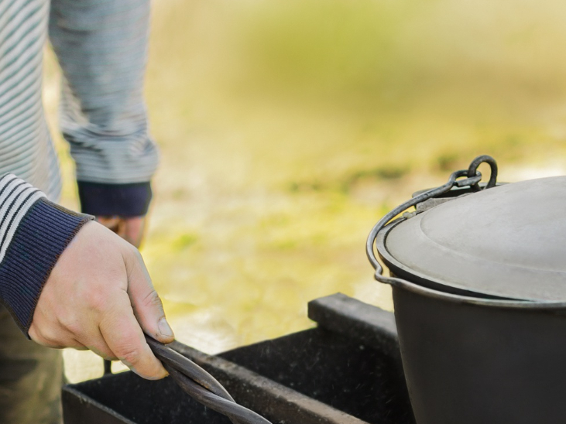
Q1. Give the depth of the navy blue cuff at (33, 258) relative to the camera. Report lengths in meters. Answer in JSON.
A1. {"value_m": 1.25}

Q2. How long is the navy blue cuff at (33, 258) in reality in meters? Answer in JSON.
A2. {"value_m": 0.09}

